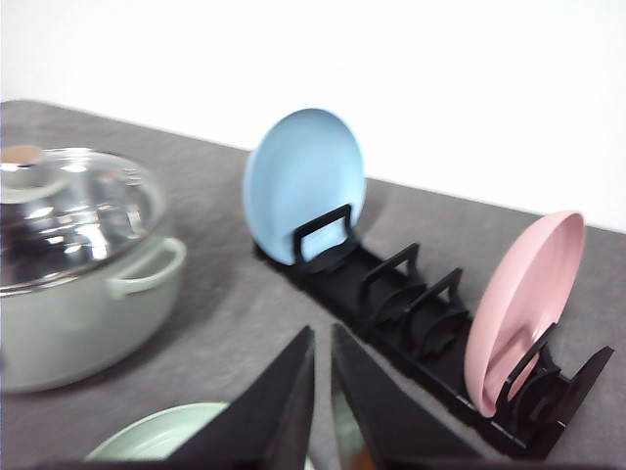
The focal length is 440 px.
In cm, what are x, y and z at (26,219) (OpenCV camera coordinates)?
(-32.7, -1.6, 49.4)

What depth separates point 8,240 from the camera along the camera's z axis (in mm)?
485

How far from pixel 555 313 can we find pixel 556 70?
374mm

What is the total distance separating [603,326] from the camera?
1.819 ft

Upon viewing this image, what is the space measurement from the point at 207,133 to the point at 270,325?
0.512m

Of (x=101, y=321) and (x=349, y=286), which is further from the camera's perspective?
(x=349, y=286)

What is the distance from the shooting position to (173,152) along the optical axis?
0.830 m

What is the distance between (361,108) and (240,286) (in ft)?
1.278

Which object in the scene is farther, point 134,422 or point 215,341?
point 215,341

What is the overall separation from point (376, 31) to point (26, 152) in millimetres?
515

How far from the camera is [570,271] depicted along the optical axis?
0.469m

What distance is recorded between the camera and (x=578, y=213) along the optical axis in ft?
1.284

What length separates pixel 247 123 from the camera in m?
0.846

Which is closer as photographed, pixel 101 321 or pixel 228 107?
pixel 101 321

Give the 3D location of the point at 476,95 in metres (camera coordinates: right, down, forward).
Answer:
(0.243, -0.216, 0.694)

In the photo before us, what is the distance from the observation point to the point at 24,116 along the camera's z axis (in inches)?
35.36

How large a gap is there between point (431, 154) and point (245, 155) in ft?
1.134

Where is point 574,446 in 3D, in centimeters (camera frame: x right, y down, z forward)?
(24.0, 20.2, 42.0)

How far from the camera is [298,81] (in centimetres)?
77.3

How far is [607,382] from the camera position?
0.486 meters

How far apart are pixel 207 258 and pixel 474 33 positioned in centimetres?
50.2

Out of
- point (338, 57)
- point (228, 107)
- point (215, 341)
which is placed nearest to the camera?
point (215, 341)

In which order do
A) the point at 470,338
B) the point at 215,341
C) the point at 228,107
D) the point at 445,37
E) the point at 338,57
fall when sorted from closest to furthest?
the point at 470,338
the point at 215,341
the point at 445,37
the point at 338,57
the point at 228,107
